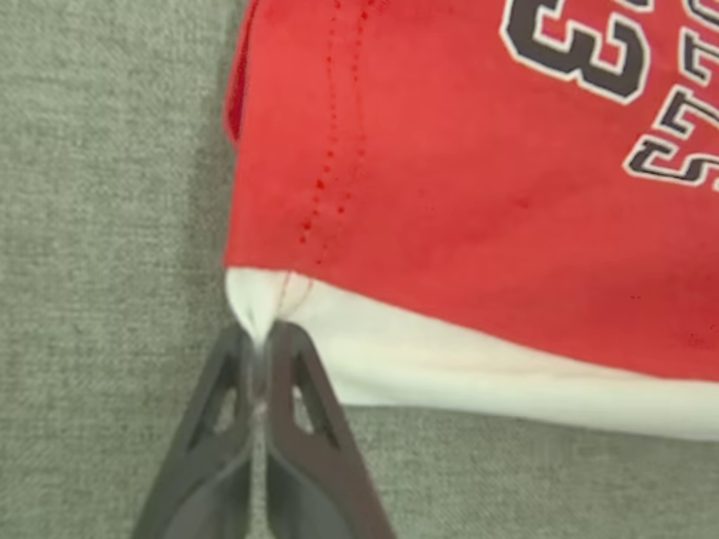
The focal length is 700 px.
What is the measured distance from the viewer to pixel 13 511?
0.092 meters

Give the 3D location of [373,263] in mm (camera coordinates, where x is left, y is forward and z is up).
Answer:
(-2, 112, 1)

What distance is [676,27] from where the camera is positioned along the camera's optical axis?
0.470ft

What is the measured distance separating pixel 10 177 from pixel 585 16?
10.3 cm

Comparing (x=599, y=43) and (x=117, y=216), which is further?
(x=599, y=43)

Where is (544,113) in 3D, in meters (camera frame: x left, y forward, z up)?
(-0.031, 0.128, 0.027)

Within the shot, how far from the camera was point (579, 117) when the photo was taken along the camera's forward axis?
13.1cm

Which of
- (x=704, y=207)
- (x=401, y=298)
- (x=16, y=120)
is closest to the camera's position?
(x=16, y=120)

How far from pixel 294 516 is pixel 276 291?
3.8 centimetres

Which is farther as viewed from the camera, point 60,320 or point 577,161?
point 577,161

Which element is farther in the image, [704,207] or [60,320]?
[704,207]

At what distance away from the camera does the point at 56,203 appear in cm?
9.4

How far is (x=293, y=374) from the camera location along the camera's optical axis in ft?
0.301

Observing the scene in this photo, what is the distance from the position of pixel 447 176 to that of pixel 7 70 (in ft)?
0.228

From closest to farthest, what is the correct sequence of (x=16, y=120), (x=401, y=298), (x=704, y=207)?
1. (x=16, y=120)
2. (x=401, y=298)
3. (x=704, y=207)

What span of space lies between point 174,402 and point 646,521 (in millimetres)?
93

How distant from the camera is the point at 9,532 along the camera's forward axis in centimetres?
9.2

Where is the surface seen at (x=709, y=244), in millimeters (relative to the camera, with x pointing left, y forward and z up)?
(-64, 139, 5)

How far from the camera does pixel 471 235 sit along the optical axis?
120 mm

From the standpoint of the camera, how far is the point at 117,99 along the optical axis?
0.325 feet

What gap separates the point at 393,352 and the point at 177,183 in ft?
0.143

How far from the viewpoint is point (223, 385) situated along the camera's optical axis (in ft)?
0.288

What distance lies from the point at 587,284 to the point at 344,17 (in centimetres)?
6.2
